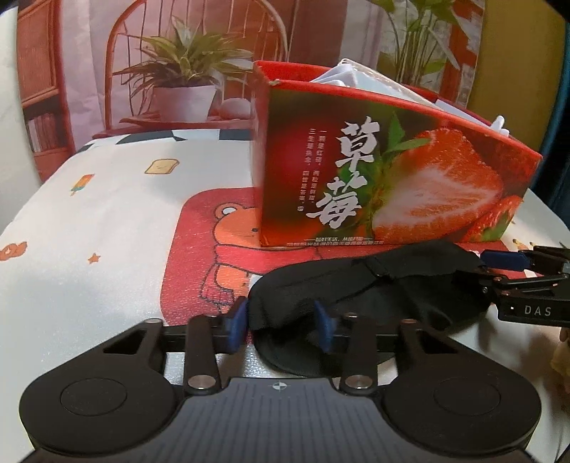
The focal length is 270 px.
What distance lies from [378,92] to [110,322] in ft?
1.037

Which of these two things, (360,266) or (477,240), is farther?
(477,240)

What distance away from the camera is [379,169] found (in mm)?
163

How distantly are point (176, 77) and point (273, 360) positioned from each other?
540 mm

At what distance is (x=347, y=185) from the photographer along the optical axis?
170 millimetres

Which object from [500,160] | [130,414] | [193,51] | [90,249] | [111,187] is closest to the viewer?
[130,414]

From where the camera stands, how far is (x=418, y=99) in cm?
23.7

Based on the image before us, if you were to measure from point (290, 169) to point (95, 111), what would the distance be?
572 mm

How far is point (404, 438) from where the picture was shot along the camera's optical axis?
1.46 inches

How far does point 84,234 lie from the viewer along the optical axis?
0.717 ft

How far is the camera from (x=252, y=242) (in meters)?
0.224

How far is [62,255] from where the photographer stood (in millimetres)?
195

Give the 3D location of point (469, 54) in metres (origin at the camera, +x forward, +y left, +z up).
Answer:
(0.411, -0.476, 0.453)

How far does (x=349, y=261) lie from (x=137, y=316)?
15.5 centimetres

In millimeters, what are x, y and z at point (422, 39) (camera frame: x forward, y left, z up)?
(407, -326, 442)

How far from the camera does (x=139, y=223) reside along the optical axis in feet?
0.777

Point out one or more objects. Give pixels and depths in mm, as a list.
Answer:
- red bear mat (200,256): 213 mm

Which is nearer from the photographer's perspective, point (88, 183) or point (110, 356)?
point (110, 356)
